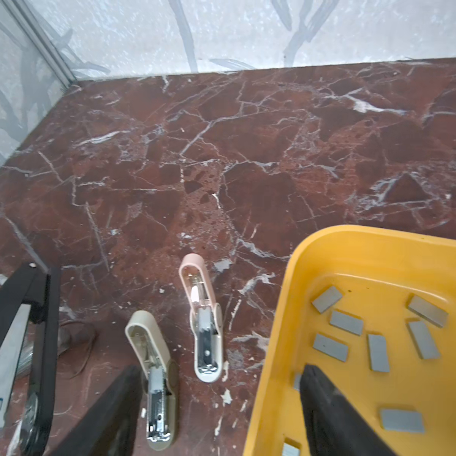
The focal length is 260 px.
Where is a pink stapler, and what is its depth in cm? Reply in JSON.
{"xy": [204, 328], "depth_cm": 25.4}
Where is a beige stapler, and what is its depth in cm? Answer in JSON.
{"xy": [152, 375], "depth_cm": 24.1}
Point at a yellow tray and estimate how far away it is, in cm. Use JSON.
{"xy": [416, 240], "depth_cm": 19.7}
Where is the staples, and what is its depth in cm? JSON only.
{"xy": [379, 352], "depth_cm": 21.5}
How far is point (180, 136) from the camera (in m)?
0.44
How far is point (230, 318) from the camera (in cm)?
27.0
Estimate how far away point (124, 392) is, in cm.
7.7
